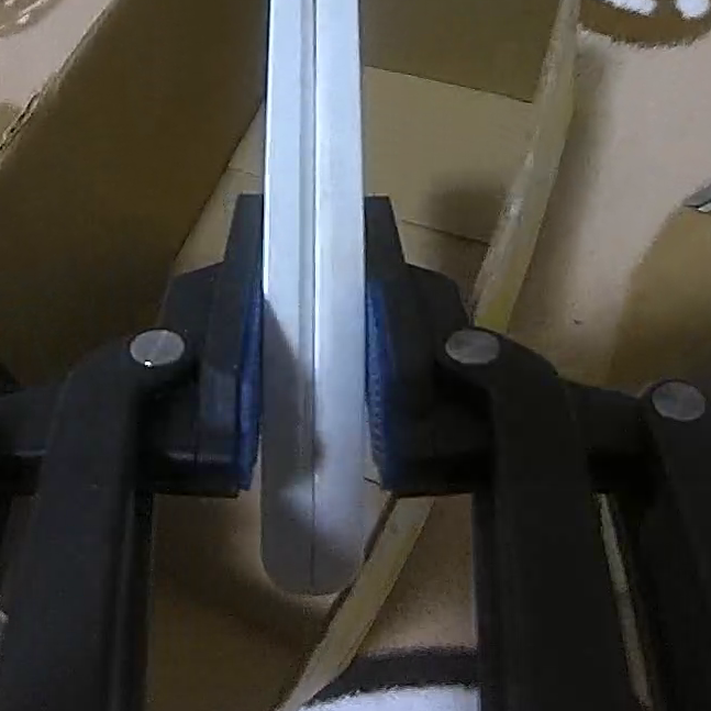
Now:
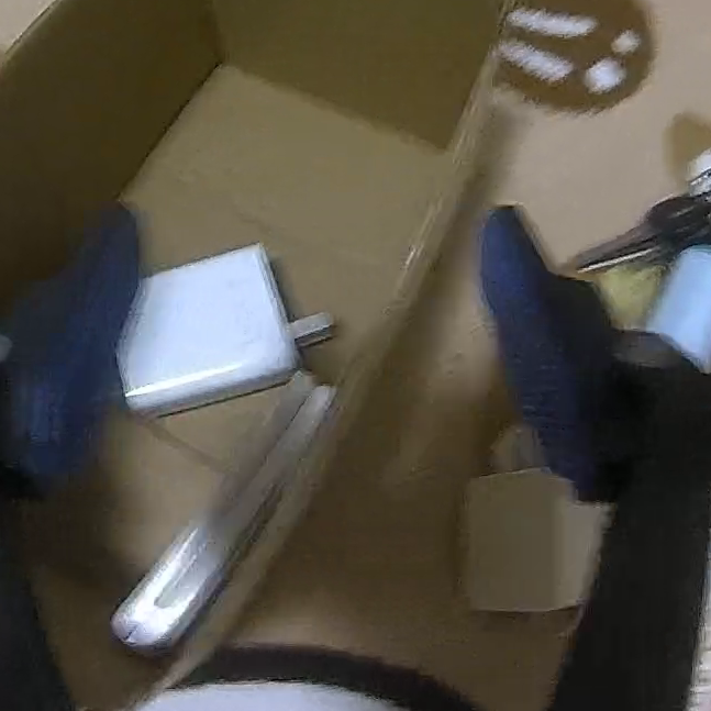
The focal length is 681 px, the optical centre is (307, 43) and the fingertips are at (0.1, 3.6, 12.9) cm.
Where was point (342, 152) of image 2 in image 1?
[430, 119]
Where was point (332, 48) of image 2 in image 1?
[403, 13]
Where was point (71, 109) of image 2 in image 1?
[139, 114]
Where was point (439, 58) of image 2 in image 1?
[512, 2]
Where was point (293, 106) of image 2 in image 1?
[374, 80]
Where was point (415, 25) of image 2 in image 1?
out of view
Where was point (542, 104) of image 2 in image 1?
[632, 42]
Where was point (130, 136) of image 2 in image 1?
[207, 140]
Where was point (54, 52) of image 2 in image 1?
[114, 54]
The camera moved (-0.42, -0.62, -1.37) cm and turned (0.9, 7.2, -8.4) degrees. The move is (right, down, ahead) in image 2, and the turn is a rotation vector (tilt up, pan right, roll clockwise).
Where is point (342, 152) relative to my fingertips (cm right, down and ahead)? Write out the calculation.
Match in image 1: (430, 119)
Lens distortion: too large to triangulate
Depth ≈ 29.8 cm
Right of the camera = (x - centre x) · depth / focal length = (342 - 307) · 29.8 / 681 = 1.5 cm
Down from the camera = (y - centre y) · depth / focal length = (152 - 43) · 29.8 / 681 = 4.8 cm
From the fingertips = (right, down, depth) - fingertips = (1.5, 4.8, 29.8) - (0.1, 3.6, 12.9) = (1.4, 1.2, 16.9) cm
Between the fingers? no
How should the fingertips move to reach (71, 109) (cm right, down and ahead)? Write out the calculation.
Match in image 1: (139, 114)
Lens distortion: too large to triangulate
Depth ≈ 24.1 cm
Right of the camera ≈ -8.7 cm
Down from the camera ≈ 2.4 cm
From the fingertips = (right, down, depth) - fingertips = (-8.7, 2.4, 24.1) - (0.1, 3.6, 12.9) = (-8.8, -1.2, 11.2) cm
Between the fingers? no
